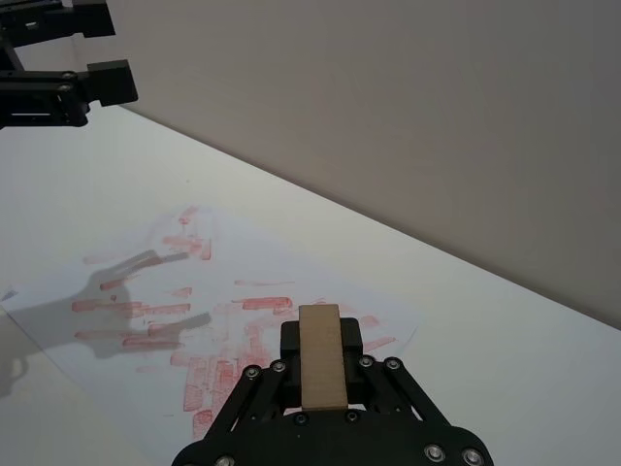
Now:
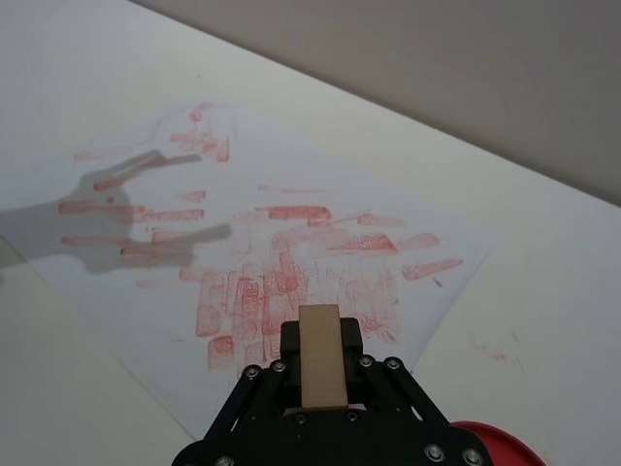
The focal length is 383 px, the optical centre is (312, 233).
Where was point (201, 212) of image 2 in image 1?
[188, 305]
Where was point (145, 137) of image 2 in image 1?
[142, 240]
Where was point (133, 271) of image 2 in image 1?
[133, 358]
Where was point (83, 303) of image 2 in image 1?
[93, 387]
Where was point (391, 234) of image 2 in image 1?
hidden
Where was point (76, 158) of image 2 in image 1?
[85, 261]
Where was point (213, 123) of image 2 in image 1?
[199, 226]
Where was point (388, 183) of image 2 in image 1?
[340, 274]
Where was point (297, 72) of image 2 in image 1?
[270, 175]
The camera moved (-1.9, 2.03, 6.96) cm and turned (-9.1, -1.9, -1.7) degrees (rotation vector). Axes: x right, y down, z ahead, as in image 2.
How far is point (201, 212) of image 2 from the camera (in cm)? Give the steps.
Match in image 1: (188, 305)
Lens distortion: small
Corrected for the turn = (188, 305) rotated by (9.1, 1.9, 1.7) degrees = (203, 240)
Disparity in y = 240 − 212 = 28 px
Pixels from centre = 240 − 233 = 7 px
Depth = (focal length × move down − pixels from centre × move ahead) / disparity = (383 × 2.03 − 7 × 6.96) / 28 = (777.49 − 48.72) / 28 = 728.77 / 28 = 26.0 cm
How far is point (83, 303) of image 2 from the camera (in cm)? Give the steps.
Match in image 1: (93, 387)
Lens distortion: small
Corrected for the turn = (93, 387) rotated by (9.1, 1.9, 1.7) degrees = (116, 312)
Disparity in x = 116 − 83 = 33 px
Pixels from centre = 116 − 312 = -196 px
Depth = (focal length × move right − pixels from centre × move ahead) / disparity = (383 × (-1.9) − (-196) × 6.96) / 33 = (-727.7 − (-1364.16)) / 33 = 636.46 / 33 = 19.3 cm
